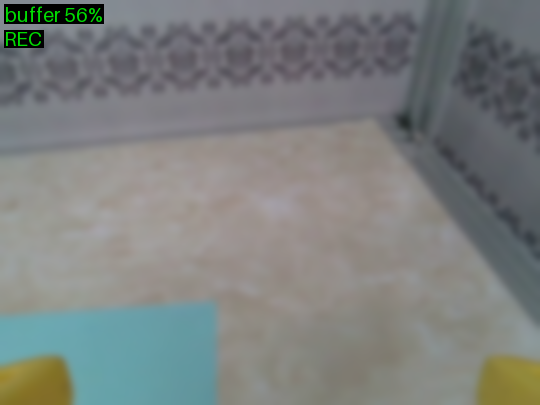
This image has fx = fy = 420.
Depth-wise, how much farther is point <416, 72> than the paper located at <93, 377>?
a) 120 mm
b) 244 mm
b) 244 mm

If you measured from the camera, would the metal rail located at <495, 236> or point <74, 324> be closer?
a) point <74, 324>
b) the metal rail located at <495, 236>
a) point <74, 324>

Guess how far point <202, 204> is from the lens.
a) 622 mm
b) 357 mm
b) 357 mm

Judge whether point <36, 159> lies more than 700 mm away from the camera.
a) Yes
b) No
b) No

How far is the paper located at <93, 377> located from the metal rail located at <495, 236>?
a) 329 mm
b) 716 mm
a) 329 mm

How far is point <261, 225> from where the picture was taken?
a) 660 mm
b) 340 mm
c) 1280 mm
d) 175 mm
b) 340 mm

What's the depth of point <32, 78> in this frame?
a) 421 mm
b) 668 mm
a) 421 mm

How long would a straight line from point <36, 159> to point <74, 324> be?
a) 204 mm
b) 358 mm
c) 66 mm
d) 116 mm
a) 204 mm

